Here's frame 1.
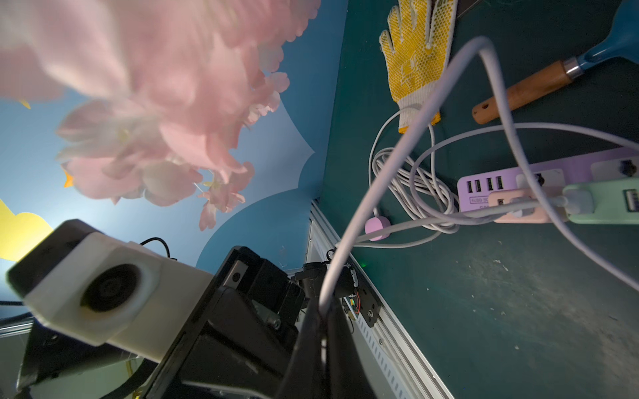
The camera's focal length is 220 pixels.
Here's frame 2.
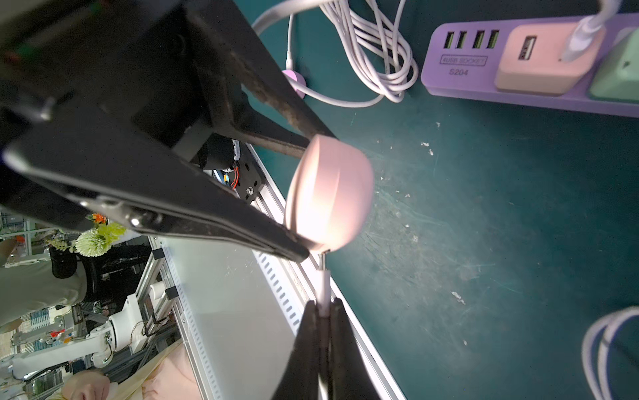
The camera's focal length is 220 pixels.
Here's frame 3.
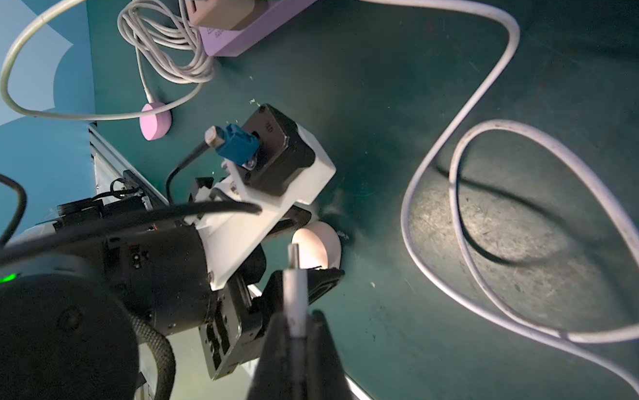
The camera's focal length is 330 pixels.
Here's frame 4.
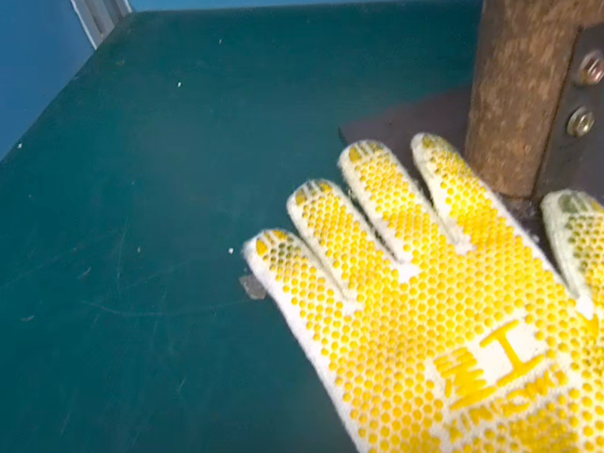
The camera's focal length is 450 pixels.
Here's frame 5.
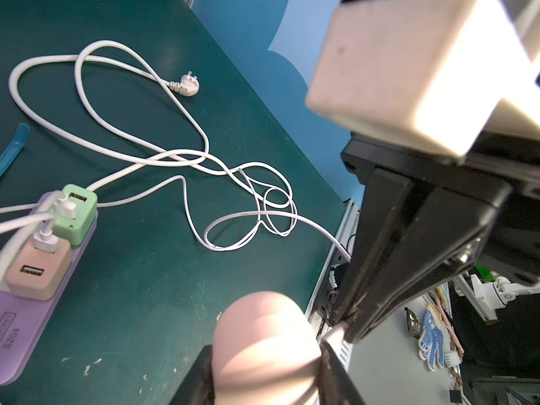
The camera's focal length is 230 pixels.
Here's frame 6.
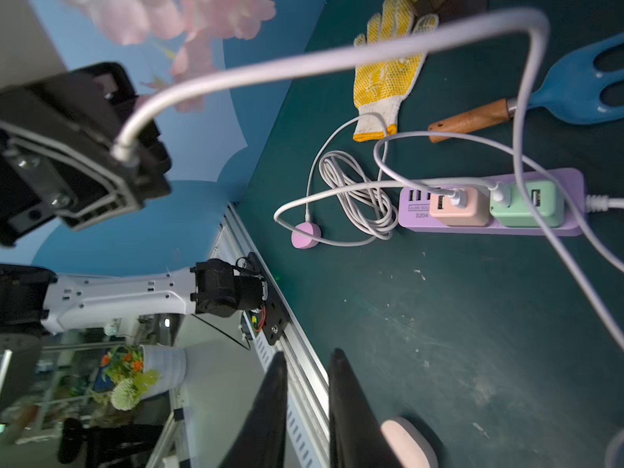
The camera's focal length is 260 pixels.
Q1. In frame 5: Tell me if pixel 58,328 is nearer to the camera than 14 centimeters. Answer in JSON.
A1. {"result": false}

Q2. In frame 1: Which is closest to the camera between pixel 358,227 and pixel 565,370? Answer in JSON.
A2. {"result": "pixel 358,227"}

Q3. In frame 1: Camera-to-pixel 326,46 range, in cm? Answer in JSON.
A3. {"result_cm": 58.2}

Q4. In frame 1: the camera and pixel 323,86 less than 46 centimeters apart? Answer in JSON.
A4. {"result": false}

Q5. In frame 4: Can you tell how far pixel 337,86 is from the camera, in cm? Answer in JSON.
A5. {"result_cm": 28.9}

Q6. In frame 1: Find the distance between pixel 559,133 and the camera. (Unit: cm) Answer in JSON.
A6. {"result_cm": 20.9}

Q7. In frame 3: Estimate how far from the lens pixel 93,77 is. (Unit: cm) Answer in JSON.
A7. {"result_cm": 60.8}

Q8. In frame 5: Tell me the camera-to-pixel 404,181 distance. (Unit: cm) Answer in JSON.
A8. {"result_cm": 10.4}

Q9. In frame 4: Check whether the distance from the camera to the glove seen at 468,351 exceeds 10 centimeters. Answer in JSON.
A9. {"result": true}

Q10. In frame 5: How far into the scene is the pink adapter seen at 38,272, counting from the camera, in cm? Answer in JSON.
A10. {"result_cm": 16.4}

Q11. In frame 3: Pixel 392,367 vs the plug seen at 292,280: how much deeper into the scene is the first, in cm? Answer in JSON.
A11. {"result_cm": 19.4}

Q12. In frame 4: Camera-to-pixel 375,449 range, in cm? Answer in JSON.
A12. {"result_cm": 14.4}

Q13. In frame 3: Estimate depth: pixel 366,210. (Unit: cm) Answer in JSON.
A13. {"result_cm": 26.3}

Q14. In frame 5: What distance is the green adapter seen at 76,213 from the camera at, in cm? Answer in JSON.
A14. {"result_cm": 19.2}

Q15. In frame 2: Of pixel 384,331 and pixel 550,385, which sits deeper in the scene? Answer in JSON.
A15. {"result": "pixel 384,331"}

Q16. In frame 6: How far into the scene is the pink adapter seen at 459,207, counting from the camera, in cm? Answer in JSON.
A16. {"result_cm": 23.2}

